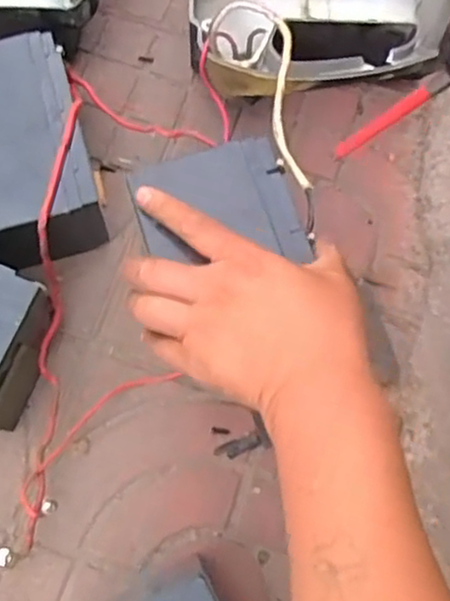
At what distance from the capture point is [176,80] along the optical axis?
601 mm

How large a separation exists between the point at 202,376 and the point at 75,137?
20.8 cm

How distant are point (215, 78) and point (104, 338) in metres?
0.23

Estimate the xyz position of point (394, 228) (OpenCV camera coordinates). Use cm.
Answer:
(14.3, -6.2, 58.3)

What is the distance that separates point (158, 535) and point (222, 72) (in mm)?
354

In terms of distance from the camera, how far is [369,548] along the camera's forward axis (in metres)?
0.28

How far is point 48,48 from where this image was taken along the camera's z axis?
49.0cm

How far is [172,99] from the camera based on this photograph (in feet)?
1.95

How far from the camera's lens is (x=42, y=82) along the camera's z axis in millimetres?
484

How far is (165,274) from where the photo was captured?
38.7cm

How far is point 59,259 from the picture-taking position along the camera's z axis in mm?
553

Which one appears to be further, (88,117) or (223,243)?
(88,117)

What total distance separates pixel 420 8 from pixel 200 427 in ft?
1.38

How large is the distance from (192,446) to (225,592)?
0.10 meters

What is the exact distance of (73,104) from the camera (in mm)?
480

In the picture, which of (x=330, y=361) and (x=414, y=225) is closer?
(x=330, y=361)

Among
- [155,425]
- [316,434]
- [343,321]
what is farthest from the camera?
[155,425]

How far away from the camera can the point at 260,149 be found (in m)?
0.43

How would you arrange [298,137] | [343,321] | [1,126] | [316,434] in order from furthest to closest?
[298,137]
[1,126]
[343,321]
[316,434]

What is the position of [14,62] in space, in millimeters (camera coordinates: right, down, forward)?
(-158, -179, 487)

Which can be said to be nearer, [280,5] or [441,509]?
[441,509]

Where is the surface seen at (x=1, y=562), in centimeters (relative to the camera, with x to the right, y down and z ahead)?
(-16.3, 18.8, 50.0)

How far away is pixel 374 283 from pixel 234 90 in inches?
7.68
